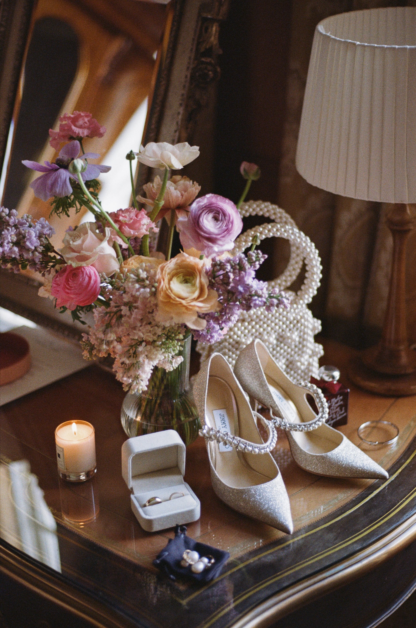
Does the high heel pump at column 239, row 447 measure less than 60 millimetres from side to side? No
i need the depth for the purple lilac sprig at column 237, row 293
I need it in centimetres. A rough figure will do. 85
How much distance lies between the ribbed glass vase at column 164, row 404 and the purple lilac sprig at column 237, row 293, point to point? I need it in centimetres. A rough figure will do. 21
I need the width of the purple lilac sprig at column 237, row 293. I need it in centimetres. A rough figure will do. 7
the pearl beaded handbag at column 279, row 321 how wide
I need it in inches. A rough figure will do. 6
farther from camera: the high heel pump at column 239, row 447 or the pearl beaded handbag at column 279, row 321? pearl beaded handbag
